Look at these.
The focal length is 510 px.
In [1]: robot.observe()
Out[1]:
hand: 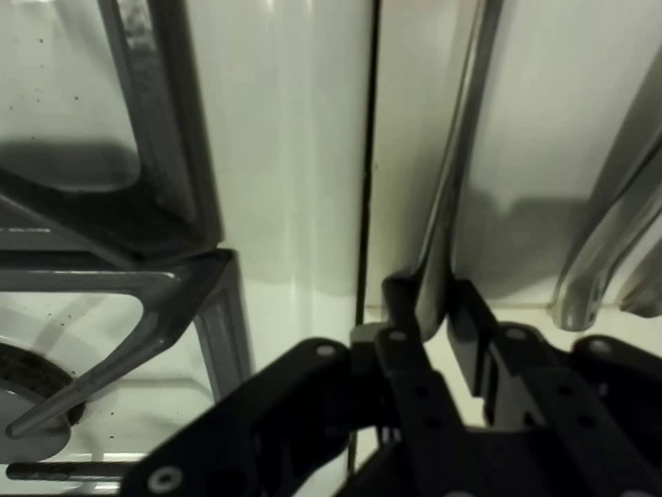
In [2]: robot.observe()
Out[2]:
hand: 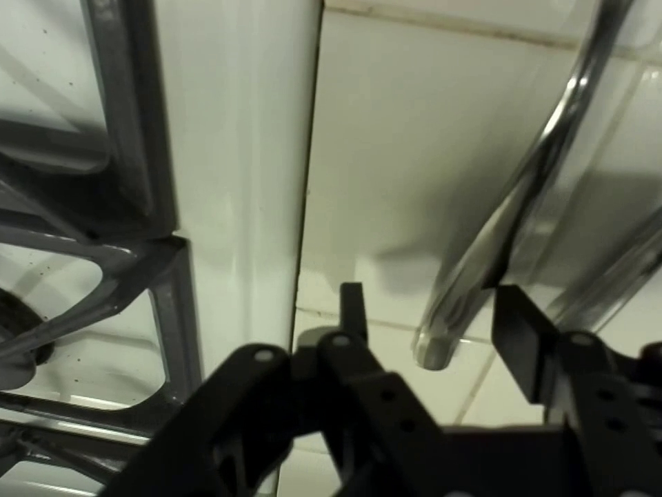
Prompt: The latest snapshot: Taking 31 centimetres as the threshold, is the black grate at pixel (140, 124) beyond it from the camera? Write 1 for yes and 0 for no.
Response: 0

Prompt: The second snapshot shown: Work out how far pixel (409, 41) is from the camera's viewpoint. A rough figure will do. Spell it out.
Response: thirteen centimetres

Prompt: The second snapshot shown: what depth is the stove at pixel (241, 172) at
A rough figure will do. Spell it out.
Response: seventeen centimetres

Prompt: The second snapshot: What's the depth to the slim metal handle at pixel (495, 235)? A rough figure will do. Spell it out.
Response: sixteen centimetres

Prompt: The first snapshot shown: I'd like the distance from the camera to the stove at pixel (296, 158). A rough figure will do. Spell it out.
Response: fifteen centimetres

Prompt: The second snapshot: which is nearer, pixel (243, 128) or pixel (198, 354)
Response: pixel (243, 128)

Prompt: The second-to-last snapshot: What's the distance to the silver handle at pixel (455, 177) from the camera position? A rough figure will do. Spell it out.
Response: fourteen centimetres

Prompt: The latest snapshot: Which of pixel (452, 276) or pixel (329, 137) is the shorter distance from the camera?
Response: pixel (329, 137)

